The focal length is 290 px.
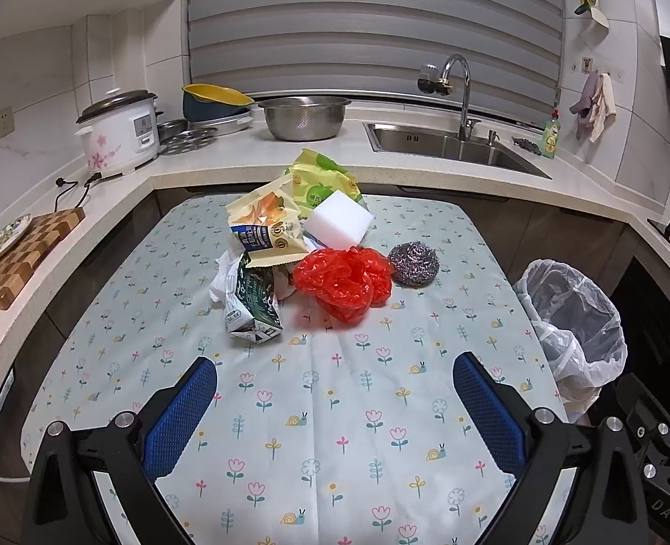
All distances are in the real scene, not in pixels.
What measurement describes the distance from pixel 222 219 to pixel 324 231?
306 mm

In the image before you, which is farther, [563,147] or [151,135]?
[563,147]

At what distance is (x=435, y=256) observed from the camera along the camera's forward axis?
0.404 meters

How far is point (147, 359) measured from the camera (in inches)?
11.39

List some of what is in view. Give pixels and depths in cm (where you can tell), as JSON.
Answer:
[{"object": "steel scourer", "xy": [414, 264], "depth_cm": 38.6}, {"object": "rice cooker", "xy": [119, 132], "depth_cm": 53.8}, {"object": "yellow snack wrapper", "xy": [265, 221], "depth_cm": 34.3}, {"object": "green apple wrapper", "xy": [325, 183], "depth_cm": 43.4}, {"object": "crushed green carton", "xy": [253, 305]}, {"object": "chopping board", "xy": [15, 255]}]

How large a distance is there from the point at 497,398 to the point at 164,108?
1.386 meters

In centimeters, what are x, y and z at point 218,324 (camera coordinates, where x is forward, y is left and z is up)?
(34.0, 14.6, -6.5)

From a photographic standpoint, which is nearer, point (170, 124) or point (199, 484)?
point (199, 484)

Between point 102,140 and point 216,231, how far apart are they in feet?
1.535

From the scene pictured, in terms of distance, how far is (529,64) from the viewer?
0.818m

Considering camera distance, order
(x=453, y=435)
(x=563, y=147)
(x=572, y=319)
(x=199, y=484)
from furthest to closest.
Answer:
(x=563, y=147) > (x=572, y=319) > (x=453, y=435) > (x=199, y=484)

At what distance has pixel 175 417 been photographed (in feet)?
0.246

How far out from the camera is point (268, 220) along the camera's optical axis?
342mm

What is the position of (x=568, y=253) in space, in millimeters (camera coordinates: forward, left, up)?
(730, -768, 61)

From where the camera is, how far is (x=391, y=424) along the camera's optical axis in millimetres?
244

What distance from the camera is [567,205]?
0.609 meters

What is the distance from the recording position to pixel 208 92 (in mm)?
894

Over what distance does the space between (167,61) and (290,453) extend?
1373mm
